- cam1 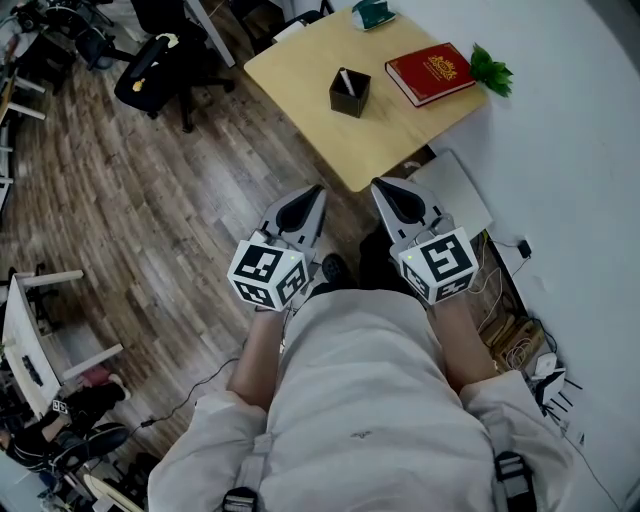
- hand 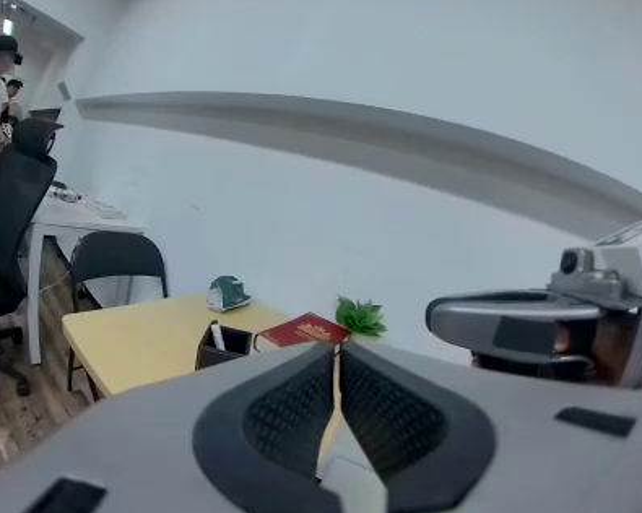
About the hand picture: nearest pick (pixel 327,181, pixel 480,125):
pixel 480,125
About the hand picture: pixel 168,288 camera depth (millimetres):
1158
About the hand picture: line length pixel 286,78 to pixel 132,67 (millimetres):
1397
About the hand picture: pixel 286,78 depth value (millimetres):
737
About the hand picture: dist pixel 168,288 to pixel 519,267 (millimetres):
1500
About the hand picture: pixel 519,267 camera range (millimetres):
663
